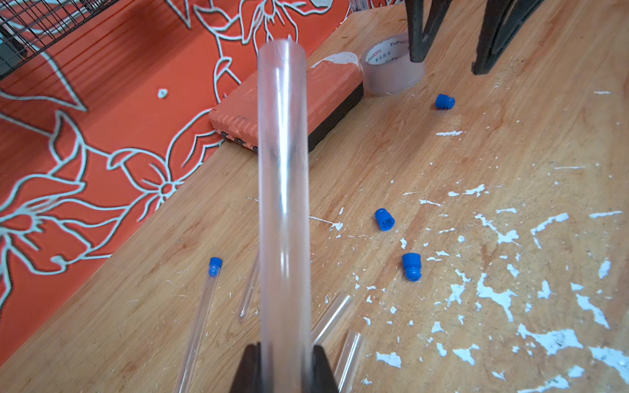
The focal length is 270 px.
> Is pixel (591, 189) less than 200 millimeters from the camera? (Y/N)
N
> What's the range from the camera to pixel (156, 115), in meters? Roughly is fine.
Depth: 0.50 meters.
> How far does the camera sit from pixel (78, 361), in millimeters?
Looks like 338 millimeters.
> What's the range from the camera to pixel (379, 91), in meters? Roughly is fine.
About 0.46 meters from the camera.
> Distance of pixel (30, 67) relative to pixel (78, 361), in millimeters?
They're about 396 millimeters apart.
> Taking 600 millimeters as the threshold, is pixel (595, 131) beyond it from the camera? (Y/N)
N
